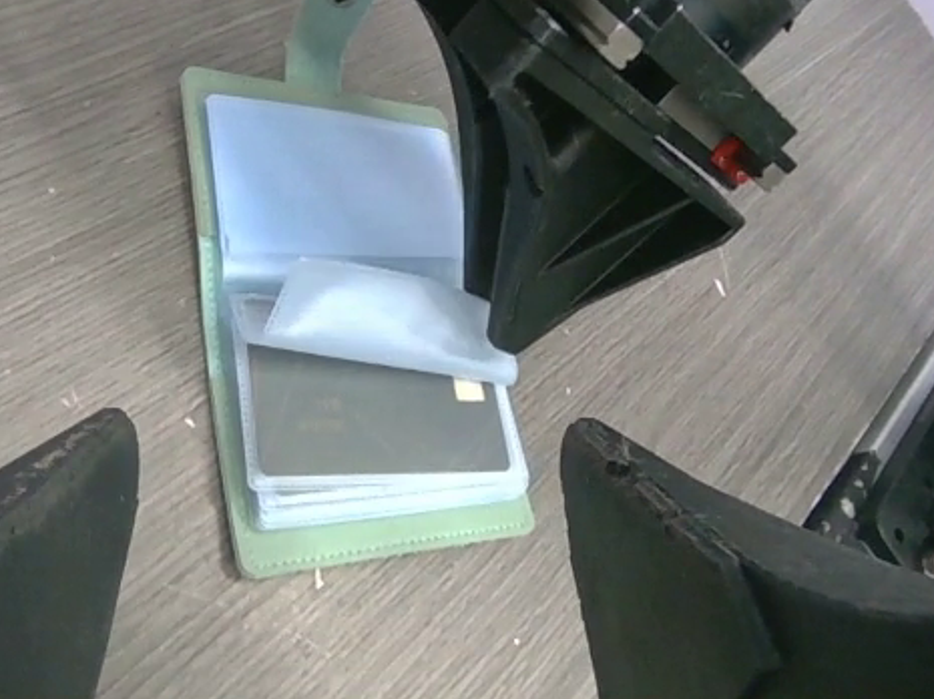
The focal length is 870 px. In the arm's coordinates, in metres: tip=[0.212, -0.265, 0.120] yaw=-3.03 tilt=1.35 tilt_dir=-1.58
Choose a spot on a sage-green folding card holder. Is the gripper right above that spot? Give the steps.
Sage-green folding card holder: at (276, 551)
Where the gripper would land: (170, 545)
Offset right in the picture ≈ 0.028 m
Offset up in the picture ≈ 0.001 m
Picture right, in the arm's axes = (cos(yaw), sin(yaw)) = (cos(-3.03), sin(-3.03)) = (-0.994, -0.111)
Picture up, in the arm's axes = (-sin(yaw), cos(yaw)) = (0.111, -0.994)
Move = offset right · picture right + offset up · picture up = 0.028 · (-0.994, -0.111) + 0.001 · (0.111, -0.994) = (-0.028, -0.004) m
Goal = tip + move = (0.212, -0.265) + (-0.028, -0.004) = (0.184, -0.269) m
Distance to move = √((-0.028)² + (-0.004)²) = 0.028 m
Lined up (within 0.02 m)? 0.028 ≥ 0.02, so no
